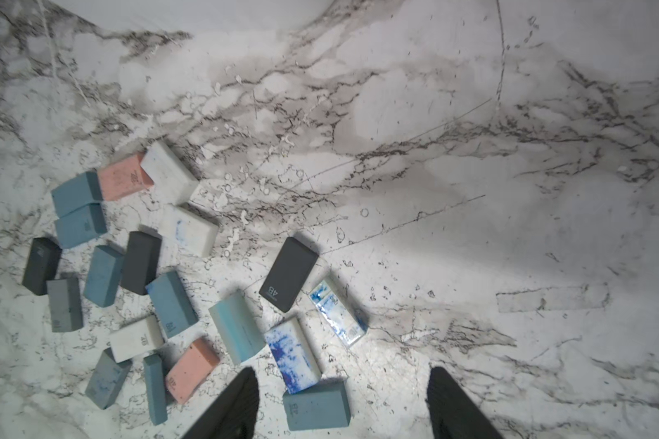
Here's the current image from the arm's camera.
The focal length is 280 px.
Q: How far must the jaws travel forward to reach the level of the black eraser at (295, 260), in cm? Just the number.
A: 10.1
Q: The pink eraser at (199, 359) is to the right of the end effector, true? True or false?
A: False.
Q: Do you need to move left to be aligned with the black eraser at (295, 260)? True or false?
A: True.
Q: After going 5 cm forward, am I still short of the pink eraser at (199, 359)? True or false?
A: True.
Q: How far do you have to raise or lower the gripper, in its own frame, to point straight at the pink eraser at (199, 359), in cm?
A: down 9.2
